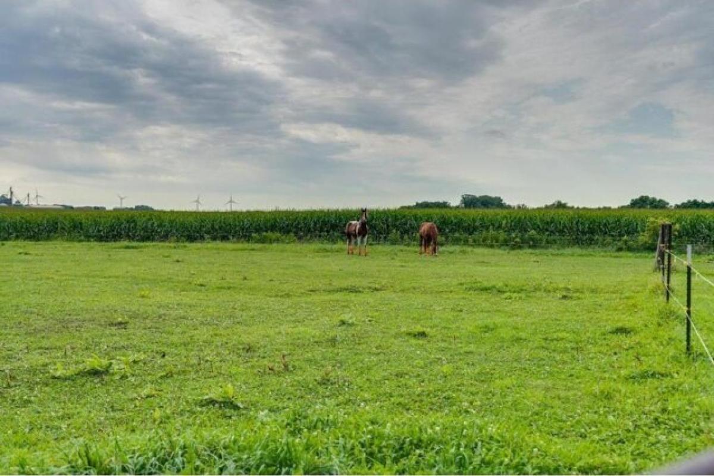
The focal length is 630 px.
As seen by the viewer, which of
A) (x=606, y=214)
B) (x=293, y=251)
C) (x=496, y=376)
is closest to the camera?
(x=496, y=376)

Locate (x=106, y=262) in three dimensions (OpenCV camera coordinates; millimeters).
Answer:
(-8061, 794, 20234)

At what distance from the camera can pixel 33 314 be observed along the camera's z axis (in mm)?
10469

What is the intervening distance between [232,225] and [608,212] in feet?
66.1

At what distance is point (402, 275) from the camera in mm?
17047

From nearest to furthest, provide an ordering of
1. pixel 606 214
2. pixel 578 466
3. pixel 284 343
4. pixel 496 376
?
pixel 578 466 < pixel 496 376 < pixel 284 343 < pixel 606 214

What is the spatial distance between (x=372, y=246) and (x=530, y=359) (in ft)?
71.8

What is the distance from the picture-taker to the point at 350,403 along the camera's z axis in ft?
19.4

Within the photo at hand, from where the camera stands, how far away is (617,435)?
5.09 metres

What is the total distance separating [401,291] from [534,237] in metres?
17.1

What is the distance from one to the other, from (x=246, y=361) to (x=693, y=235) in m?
27.6

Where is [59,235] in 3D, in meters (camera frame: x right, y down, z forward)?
(-16.81, -0.12, 35.53)

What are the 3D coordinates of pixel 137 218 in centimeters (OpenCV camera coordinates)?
(-1264, -111, 3619)

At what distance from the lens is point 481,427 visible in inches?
196

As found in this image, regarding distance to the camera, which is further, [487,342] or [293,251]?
[293,251]

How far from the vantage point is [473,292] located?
13.7 metres

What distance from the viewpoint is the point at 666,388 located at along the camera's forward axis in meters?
6.33

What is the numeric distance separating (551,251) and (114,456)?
25.0 meters

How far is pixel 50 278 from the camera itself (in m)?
15.4

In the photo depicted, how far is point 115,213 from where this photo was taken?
3831 centimetres

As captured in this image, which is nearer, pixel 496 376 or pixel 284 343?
pixel 496 376

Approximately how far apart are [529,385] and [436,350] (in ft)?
5.63

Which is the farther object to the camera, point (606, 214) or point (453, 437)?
point (606, 214)
